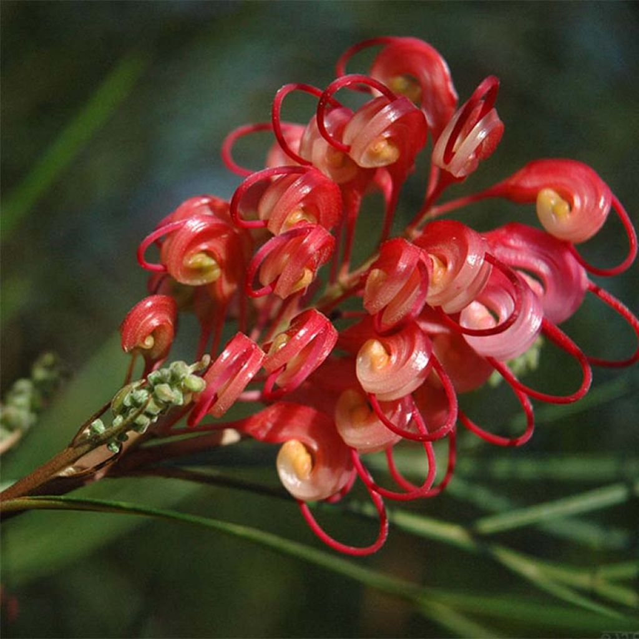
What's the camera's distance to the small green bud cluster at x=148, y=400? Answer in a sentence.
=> It's 174mm away.
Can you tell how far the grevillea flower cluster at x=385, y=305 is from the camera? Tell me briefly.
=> Around 190mm.
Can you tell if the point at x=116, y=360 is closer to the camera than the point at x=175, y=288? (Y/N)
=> N
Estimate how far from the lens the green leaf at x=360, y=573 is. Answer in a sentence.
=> That's 209mm.
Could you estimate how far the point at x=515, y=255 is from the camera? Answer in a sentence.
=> I'd say 201mm.
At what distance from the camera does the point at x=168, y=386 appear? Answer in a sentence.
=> I'd estimate 174mm.
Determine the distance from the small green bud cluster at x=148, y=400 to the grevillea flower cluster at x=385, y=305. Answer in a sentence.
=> The distance is about 35mm.
